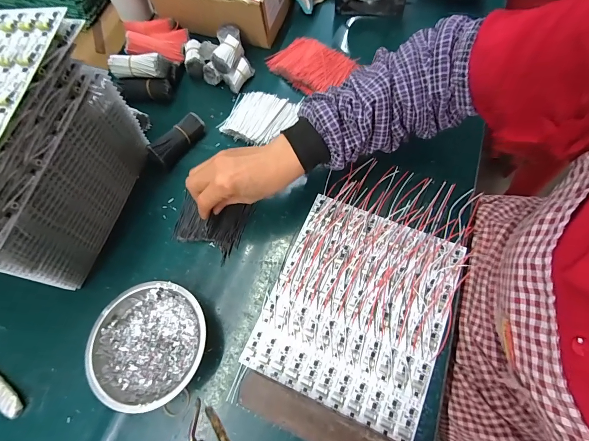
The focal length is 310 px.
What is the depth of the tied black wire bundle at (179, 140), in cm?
45.3
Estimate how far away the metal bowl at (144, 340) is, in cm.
34.5
